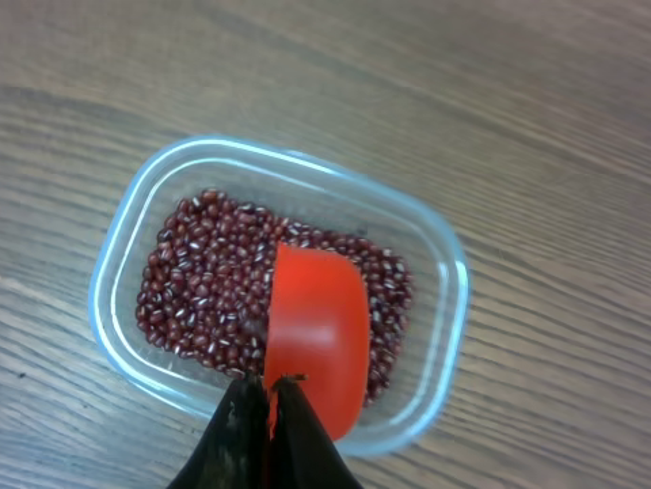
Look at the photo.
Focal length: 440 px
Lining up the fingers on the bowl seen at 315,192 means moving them 1.7 cm right and 0.6 cm up.
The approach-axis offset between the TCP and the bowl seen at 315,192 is 12.6 cm.
